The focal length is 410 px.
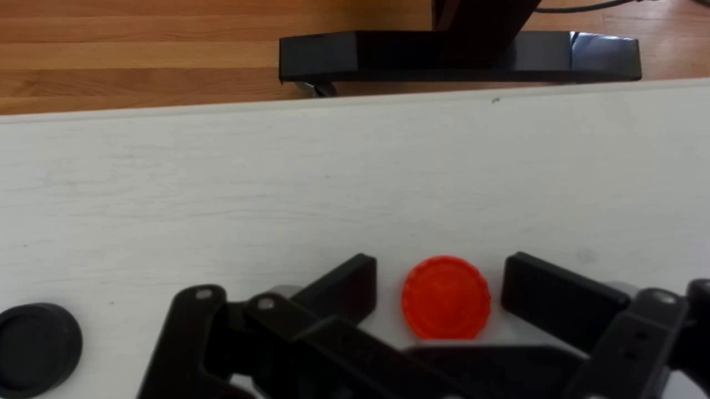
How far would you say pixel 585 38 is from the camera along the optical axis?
707 millimetres

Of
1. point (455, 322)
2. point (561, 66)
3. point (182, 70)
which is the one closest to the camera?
point (455, 322)

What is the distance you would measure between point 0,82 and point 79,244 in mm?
973

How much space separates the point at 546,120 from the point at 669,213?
0.058 m

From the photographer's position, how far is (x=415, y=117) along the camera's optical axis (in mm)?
161

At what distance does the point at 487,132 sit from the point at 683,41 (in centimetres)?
98.3

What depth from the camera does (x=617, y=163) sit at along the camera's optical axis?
159 millimetres

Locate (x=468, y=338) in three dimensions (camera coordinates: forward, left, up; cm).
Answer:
(14.5, -3.9, -4.9)

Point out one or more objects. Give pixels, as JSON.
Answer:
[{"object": "orange ring", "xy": [446, 300]}]

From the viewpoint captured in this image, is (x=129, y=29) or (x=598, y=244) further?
(x=129, y=29)

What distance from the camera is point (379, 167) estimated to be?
158mm

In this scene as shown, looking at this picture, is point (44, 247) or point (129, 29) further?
point (129, 29)

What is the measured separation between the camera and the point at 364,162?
0.518 feet

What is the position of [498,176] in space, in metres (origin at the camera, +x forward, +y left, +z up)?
(0.158, -0.055, 0.010)

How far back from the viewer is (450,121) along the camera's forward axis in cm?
16.1

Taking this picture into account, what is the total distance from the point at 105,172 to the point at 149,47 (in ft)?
2.734

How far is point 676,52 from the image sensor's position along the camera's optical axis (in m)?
0.846

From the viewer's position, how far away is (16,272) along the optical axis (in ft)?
0.491
